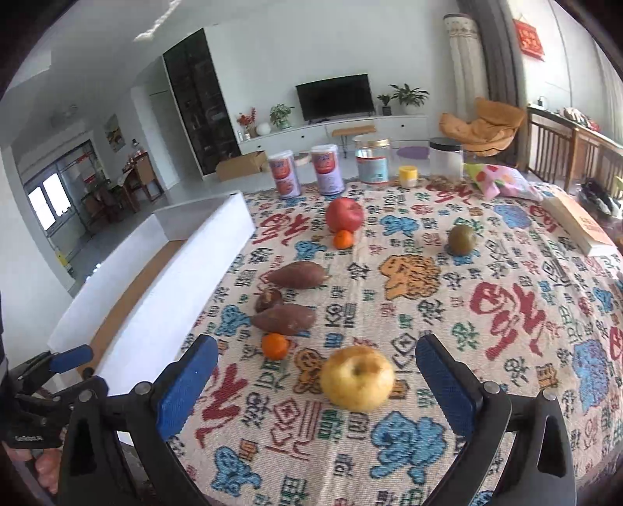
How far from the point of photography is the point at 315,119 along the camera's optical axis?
2547 millimetres

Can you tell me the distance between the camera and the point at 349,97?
2285 mm

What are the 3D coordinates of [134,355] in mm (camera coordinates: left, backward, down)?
(223, -220, 108)

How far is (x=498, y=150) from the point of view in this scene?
1271 mm

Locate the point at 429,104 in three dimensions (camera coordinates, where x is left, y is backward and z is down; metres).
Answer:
(-1.335, -2.082, -1.909)

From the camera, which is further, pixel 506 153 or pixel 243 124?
pixel 243 124

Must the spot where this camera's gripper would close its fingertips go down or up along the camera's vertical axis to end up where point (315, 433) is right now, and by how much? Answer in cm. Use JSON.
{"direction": "down", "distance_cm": 12.2}

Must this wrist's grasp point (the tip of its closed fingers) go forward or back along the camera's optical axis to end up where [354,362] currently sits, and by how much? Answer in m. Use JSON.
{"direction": "forward", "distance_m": 0.061}

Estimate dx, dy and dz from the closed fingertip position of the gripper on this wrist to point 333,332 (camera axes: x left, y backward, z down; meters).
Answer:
(-0.022, -0.149, 0.040)

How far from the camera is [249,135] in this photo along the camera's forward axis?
9.126 feet

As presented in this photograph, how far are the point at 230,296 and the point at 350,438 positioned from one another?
10.75 inches

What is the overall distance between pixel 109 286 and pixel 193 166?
14.351 feet

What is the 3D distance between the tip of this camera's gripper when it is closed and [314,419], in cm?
13.4

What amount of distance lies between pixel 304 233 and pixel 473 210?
0.35m

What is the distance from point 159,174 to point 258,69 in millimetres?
2612

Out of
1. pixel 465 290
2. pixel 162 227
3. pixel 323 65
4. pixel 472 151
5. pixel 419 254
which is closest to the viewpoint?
pixel 465 290

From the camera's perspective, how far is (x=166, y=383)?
0.217 ft

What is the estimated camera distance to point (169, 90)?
3022mm

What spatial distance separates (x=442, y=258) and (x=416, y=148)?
101.81 inches

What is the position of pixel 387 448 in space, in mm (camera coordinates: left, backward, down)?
(-66, -164, 163)

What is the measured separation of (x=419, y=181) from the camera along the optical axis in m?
0.54

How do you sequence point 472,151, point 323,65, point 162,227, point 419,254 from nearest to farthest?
point 419,254 < point 162,227 < point 472,151 < point 323,65

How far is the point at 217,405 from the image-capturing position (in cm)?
22.7

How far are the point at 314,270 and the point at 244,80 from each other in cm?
326.3

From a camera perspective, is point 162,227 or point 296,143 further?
point 296,143

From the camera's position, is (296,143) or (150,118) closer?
(296,143)

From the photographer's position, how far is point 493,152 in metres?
1.30
